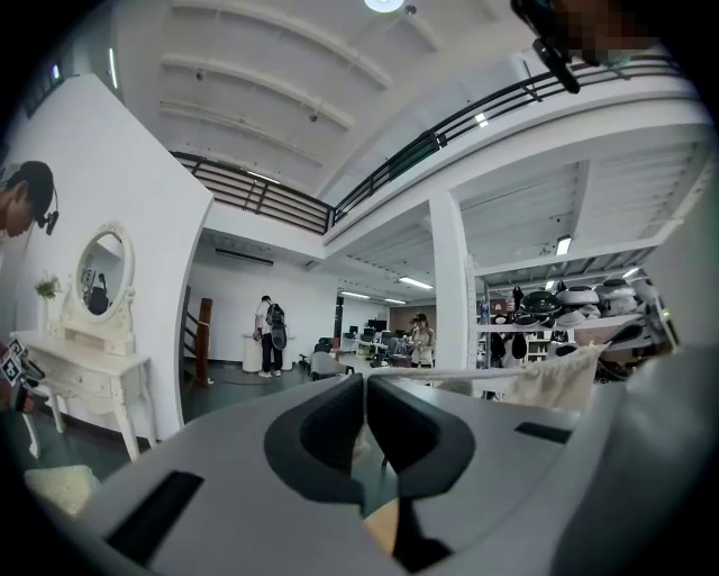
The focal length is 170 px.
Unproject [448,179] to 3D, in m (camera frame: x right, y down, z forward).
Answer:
(0.795, -1.038, 1.317)

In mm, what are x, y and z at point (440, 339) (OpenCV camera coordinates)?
(598, 373, 1219)

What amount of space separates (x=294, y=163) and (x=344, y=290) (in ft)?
14.96

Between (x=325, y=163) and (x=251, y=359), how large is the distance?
5680 mm

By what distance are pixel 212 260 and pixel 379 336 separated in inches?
206.72

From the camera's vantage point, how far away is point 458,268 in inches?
47.03

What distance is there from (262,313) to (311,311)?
1282mm

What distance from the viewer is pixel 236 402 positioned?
63.55 inches

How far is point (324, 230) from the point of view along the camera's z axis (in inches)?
134.28

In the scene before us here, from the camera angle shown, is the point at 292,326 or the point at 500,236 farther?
the point at 292,326

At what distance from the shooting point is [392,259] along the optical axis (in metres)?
3.64

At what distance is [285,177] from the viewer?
5093 millimetres

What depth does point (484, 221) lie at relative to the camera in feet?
6.49

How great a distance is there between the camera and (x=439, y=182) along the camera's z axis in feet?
4.55

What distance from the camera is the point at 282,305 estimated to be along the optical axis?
145.42 inches

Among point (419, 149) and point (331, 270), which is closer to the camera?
point (419, 149)

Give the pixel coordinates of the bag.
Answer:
(562, 381)
